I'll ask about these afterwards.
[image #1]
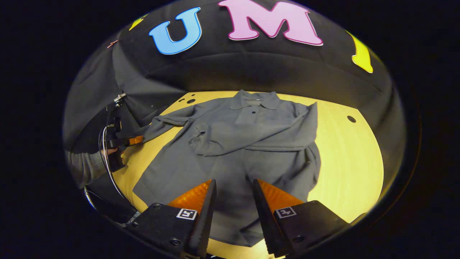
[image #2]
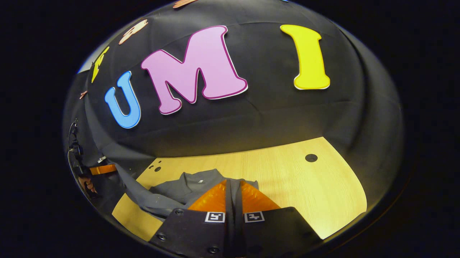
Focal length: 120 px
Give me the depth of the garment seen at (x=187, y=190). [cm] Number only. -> 39.2
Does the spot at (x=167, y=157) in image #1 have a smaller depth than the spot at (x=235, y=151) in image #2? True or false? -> true
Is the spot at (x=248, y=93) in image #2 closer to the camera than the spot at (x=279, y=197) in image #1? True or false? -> false
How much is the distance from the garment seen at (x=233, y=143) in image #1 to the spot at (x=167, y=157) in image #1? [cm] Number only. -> 21.6
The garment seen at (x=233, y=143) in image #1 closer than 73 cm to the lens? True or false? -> true
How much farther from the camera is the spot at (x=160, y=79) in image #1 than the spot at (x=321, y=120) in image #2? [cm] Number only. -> 24.7
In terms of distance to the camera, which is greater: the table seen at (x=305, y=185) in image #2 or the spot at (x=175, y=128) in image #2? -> spot at (x=175, y=128) in image #2
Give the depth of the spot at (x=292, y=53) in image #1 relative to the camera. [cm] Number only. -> 28.5
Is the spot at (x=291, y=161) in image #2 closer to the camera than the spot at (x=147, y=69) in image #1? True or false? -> true
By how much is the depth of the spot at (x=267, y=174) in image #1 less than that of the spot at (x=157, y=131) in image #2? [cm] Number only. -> 24.5
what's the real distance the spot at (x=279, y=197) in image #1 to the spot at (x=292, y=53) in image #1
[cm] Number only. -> 48.4
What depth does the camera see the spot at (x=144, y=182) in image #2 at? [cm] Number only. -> 48.8
